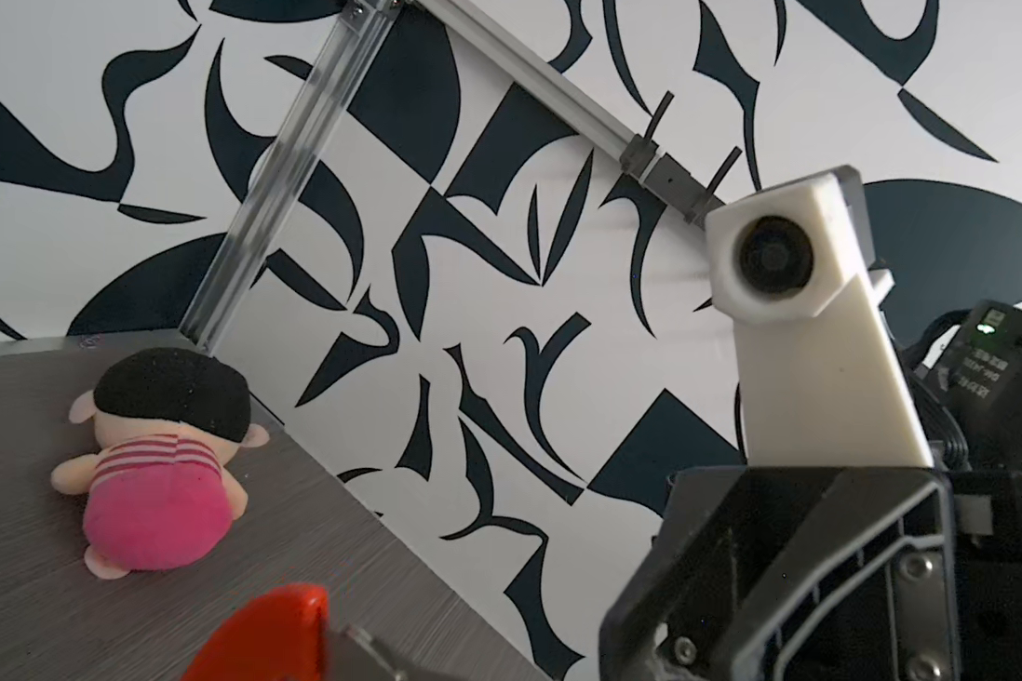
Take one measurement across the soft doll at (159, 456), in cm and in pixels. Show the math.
Physical size ≈ 16.9 cm
Opposite edges: (119, 361), (201, 556)
Apparent size = sqrt((201 - 119)^2 + (556 - 361)^2) = 212 px
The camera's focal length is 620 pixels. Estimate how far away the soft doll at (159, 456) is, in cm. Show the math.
Depth = focal length * physical size / apparent size = 620 * 16.9 / 212 = 49.4 cm
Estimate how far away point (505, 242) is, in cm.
67.4
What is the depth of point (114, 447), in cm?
46.5
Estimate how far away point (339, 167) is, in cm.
70.9
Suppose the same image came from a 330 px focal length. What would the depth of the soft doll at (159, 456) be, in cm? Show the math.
Depth = focal length * physical size / apparent size = 330 * 16.9 / 212 = 26.3 cm
